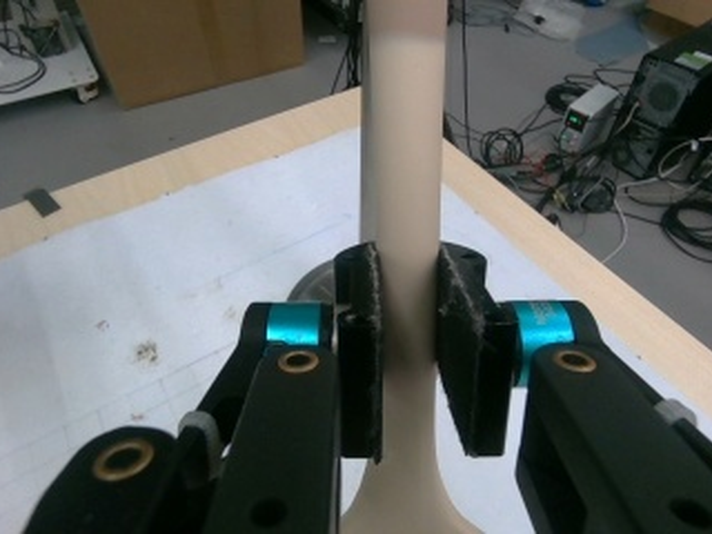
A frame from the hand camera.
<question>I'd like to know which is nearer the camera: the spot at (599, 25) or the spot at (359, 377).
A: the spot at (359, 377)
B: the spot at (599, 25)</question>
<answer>A</answer>
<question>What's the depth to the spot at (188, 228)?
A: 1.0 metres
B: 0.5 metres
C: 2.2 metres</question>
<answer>B</answer>
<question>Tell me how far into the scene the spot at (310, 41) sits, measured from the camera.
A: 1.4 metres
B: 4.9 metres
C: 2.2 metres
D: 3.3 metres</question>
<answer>C</answer>
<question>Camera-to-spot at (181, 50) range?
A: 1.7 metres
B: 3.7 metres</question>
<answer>A</answer>
